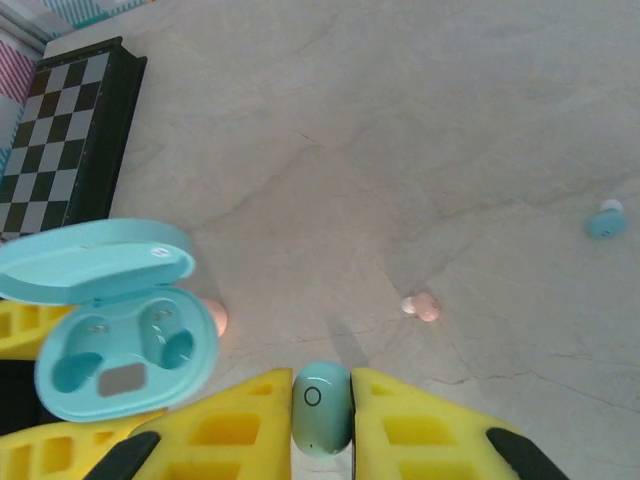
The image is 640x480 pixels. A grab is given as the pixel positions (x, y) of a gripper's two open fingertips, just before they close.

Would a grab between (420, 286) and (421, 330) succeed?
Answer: Yes

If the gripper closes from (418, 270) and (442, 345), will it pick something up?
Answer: Yes

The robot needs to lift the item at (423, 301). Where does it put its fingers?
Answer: [[415, 282], [426, 336]]

